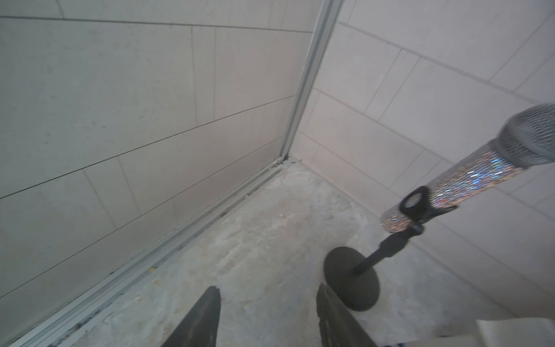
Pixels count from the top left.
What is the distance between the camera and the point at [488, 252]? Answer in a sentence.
From the viewpoint of this photo, the point at [488, 252] is 0.432 metres away.

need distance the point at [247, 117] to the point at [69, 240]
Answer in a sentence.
The straight-line distance between the point at [247, 117] and the point at [69, 240] is 0.313 metres.

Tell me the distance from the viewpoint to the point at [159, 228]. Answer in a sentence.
The depth of the point at [159, 228] is 0.367 metres.

